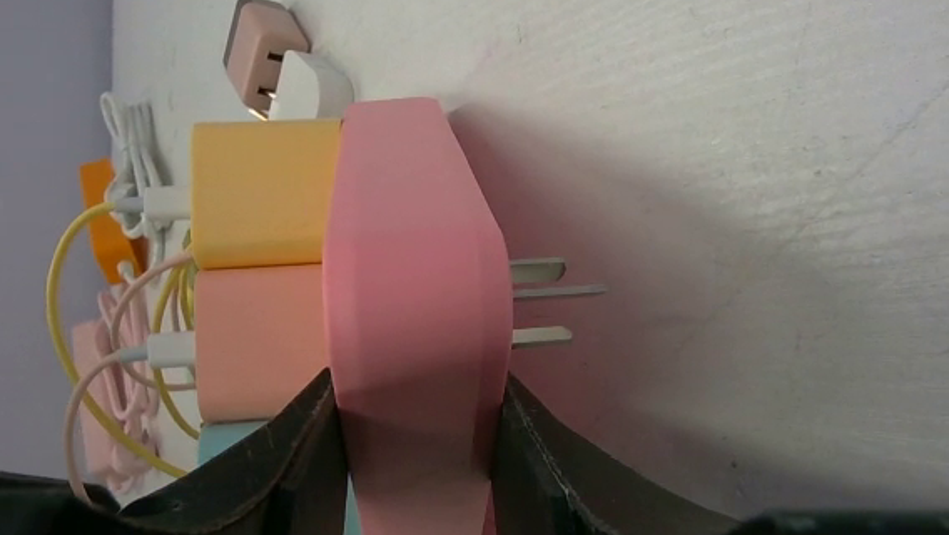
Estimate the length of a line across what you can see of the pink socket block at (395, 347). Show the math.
Physical span ≈ 3.1 cm
Edge pixels: (329, 351), (510, 341)
Apparent span = √((510 - 329)² + (351 - 341)²) = 181 px
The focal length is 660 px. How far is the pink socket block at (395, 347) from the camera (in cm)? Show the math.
Depth = focal length · physical span / apparent span = 660 · 3.1 / 181 = 11.3 cm
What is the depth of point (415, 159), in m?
0.146
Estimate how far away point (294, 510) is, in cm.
8.4
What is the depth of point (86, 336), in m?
0.731
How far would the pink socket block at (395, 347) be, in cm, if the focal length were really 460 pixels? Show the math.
Depth = focal length · physical span / apparent span = 460 · 3.1 / 181 = 7.9 cm
